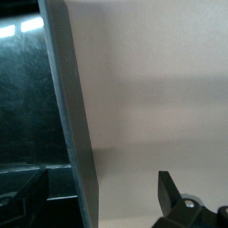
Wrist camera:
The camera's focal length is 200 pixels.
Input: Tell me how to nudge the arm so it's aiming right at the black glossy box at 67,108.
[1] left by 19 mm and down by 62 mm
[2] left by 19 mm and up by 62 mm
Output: 2
